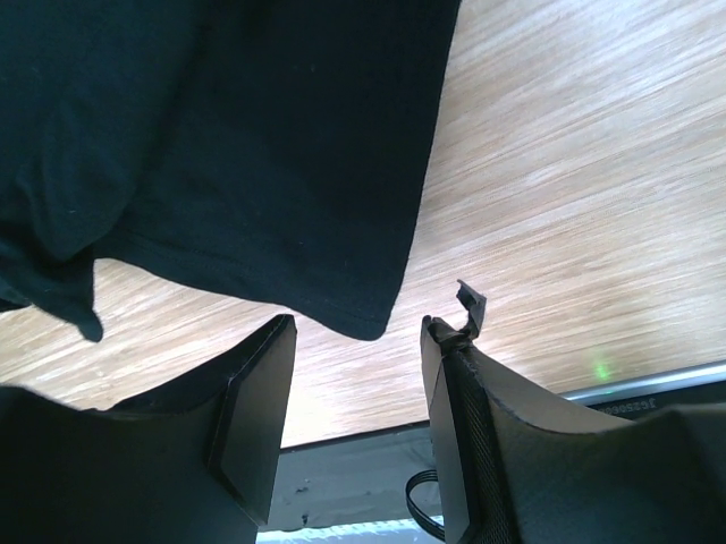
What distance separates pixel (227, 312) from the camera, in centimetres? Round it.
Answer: I'd estimate 21 centimetres.
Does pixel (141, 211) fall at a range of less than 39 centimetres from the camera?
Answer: Yes
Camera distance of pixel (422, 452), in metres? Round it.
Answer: 0.27 metres.
